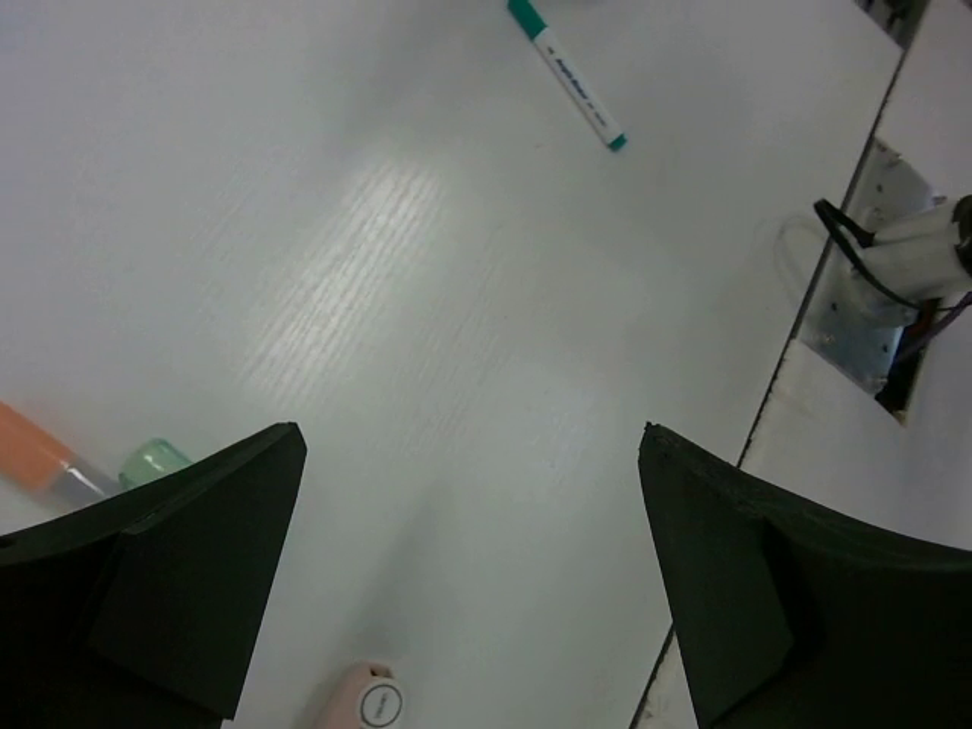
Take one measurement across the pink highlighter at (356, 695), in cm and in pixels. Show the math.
True size: about 3.8 cm
Edge pixels: (331, 695), (403, 695)
Apparent size = 403 - 331 = 72 px
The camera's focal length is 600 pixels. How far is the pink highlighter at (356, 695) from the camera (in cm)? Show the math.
Distance = focal length * true size / apparent size = 600 * 3.8 / 72 = 31.7 cm
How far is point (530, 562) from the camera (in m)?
0.360
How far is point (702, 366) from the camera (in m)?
0.418
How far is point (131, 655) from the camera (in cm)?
8.1
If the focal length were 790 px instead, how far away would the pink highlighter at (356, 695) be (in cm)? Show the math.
Distance = focal length * true size / apparent size = 790 * 3.8 / 72 = 41.7 cm
